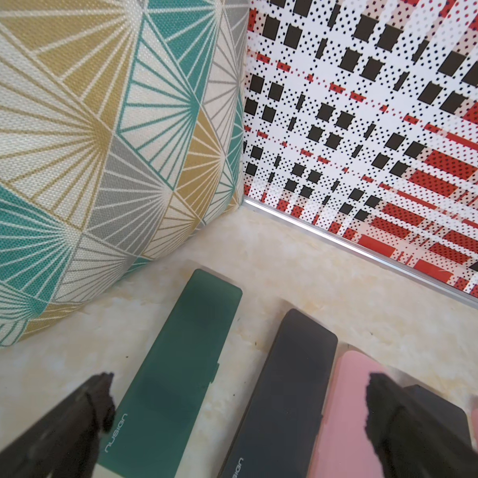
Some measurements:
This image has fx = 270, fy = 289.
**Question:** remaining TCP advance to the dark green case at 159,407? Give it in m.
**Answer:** 0.090 m

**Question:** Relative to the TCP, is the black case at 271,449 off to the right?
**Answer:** Yes

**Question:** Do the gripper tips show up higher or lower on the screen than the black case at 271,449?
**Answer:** Higher

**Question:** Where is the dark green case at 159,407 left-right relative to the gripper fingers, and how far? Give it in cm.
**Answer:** Left 7.0 cm

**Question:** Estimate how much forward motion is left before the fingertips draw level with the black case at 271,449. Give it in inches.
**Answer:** 2.9 in

